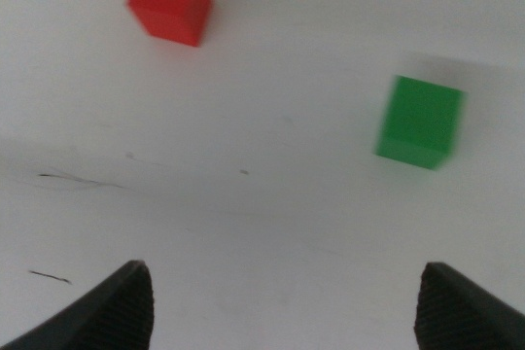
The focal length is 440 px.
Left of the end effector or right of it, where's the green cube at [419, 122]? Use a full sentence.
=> The green cube at [419, 122] is positioned to the gripper's right.
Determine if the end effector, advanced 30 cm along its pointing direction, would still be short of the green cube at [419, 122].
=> no
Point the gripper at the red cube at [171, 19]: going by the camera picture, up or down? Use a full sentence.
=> The gripper, to aim squarely at the red cube at [171, 19], must move in the image up.
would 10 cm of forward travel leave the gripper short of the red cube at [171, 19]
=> yes
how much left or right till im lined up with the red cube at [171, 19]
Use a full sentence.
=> Measured left/right from the fingertips, the red cube at [171, 19] sits 8.3 cm left.
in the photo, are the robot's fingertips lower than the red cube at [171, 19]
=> Yes.
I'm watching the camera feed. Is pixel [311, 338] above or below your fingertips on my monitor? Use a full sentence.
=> In the shot, pixel [311, 338] is below the fingertips.
